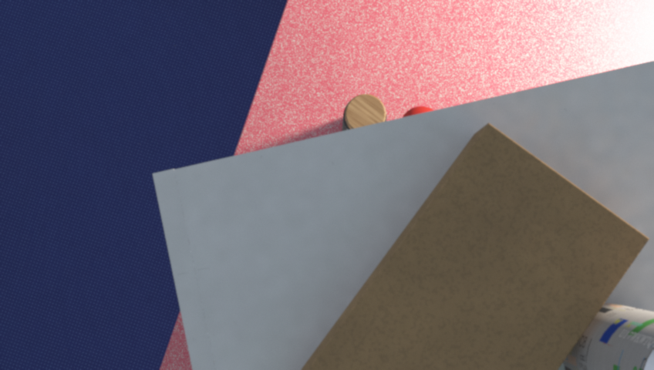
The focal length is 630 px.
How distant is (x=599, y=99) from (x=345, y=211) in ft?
0.66

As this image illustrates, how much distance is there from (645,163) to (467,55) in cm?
59.8

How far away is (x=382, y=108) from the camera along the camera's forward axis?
87.6 centimetres

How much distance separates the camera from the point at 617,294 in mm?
442

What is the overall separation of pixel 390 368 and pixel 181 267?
0.16 m

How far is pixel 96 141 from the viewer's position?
1.86 m

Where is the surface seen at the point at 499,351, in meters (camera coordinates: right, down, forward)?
(0.108, 0.105, 0.397)

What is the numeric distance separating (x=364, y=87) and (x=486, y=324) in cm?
66.3

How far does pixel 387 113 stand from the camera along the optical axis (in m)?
1.01

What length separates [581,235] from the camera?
0.40 metres

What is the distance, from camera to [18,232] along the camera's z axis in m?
1.83

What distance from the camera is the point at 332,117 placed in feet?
3.31

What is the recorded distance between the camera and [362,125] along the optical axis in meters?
0.87

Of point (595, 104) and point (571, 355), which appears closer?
point (571, 355)

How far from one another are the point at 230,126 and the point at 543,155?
4.864 feet

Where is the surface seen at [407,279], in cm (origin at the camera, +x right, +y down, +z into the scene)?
(5.1, 6.0, 40.2)

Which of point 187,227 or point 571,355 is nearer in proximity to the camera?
point 571,355

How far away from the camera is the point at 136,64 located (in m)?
1.88

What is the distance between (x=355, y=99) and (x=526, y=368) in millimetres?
542

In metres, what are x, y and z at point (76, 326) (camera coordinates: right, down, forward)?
(-0.717, 0.405, 1.808)
